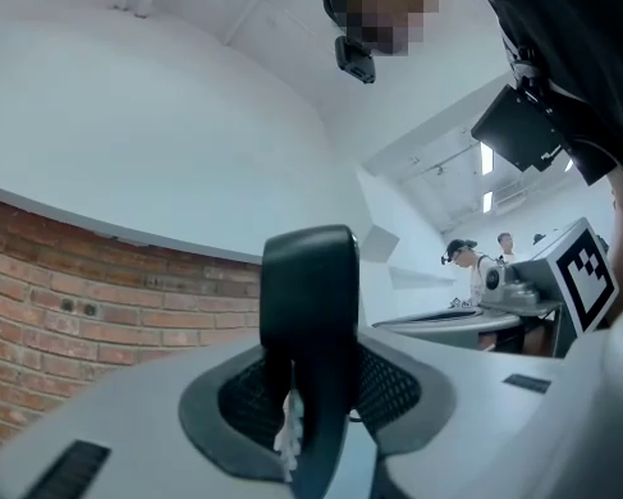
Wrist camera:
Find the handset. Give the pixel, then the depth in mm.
(307, 289), 82 mm
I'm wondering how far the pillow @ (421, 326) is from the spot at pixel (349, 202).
Pillow not visible.
